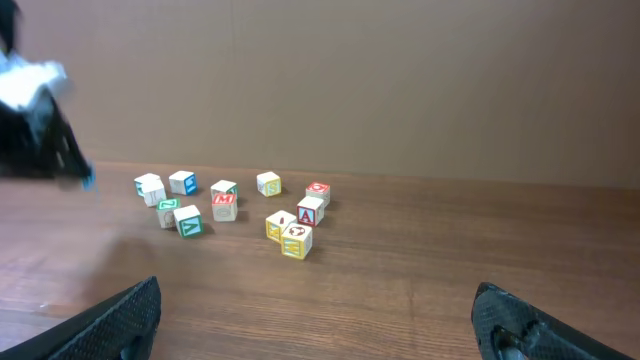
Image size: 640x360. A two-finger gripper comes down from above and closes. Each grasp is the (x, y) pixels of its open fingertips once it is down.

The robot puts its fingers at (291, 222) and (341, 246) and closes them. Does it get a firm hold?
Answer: No

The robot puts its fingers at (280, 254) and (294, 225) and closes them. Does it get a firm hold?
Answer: Yes

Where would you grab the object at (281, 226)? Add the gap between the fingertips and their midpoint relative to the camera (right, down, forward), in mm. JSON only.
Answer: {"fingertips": [[271, 259], [317, 233]], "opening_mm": 77, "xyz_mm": [-26, 85, 414]}

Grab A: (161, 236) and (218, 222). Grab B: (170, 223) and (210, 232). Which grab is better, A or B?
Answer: A

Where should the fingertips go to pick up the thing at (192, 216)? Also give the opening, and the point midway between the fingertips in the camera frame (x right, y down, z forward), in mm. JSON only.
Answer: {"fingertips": [[158, 233], [218, 221]], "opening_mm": 79, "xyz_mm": [-176, 67, 449]}

